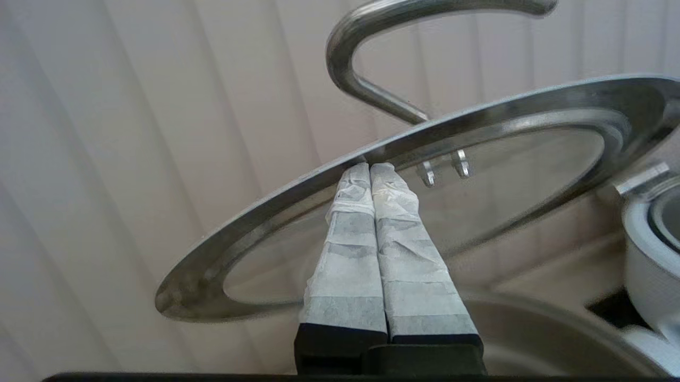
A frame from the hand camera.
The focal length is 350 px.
**Where in the image can you see a pot?**
(530, 329)

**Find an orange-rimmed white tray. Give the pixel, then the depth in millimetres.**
I can't spot any orange-rimmed white tray.

